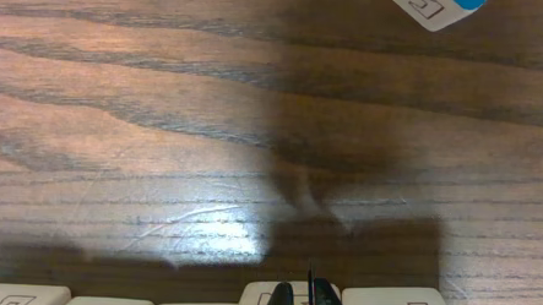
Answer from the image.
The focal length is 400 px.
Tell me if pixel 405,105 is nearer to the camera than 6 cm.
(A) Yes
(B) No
B
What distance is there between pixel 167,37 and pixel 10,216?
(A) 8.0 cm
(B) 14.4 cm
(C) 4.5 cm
A
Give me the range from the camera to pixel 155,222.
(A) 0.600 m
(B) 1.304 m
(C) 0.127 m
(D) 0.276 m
C
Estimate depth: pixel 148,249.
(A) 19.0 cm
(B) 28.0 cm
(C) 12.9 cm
C
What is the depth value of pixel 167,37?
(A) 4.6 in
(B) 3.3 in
A
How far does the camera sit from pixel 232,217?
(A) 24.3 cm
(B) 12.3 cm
B
